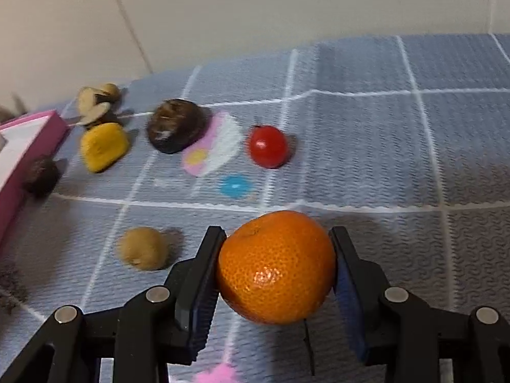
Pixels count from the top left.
Comparing how far the red tomato at pixel x=267, y=146 and the blue patterned cloth at pixel x=487, y=202 are from the camera, the nearer is the blue patterned cloth.
The distance between the camera and the small tan fruit at pixel x=142, y=248 comes out to 15.6 cm.
The real width of the red tomato at pixel x=267, y=146 is roughly 2.4 cm.
The depth of the brighter orange at pixel x=276, y=266 is 8.7 cm.
